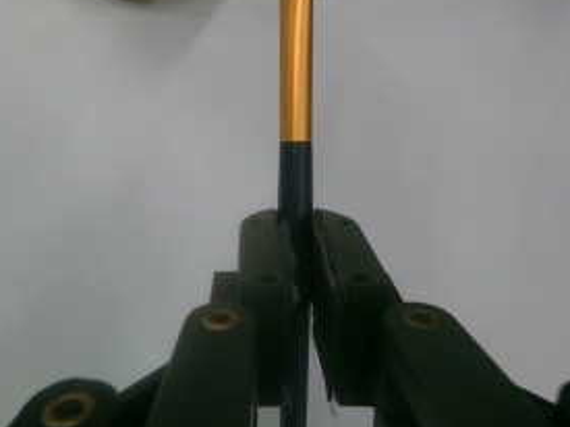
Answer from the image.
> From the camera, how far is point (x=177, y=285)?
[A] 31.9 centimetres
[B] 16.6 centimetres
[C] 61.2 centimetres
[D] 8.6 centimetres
[B]
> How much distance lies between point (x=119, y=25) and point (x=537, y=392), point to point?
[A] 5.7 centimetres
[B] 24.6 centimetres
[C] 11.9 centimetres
[B]
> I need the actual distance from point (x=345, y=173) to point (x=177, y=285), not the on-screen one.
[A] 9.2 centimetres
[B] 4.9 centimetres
[A]
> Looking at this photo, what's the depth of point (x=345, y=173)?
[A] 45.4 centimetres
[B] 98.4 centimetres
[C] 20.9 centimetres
[C]
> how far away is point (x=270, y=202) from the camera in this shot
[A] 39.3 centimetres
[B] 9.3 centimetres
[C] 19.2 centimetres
[C]
